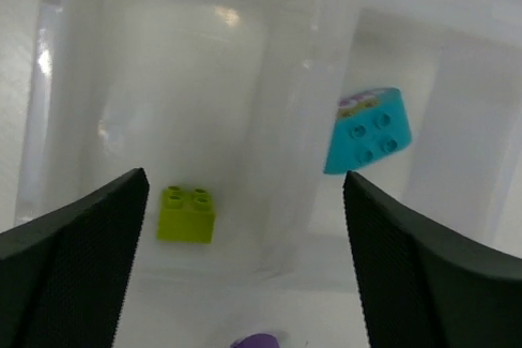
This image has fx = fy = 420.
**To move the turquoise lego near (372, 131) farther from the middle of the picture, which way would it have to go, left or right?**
Right.

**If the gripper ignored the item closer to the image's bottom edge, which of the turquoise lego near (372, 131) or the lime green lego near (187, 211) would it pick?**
The turquoise lego.

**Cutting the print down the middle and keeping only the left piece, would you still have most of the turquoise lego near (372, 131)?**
No.

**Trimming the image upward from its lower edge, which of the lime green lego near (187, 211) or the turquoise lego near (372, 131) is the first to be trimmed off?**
The lime green lego.

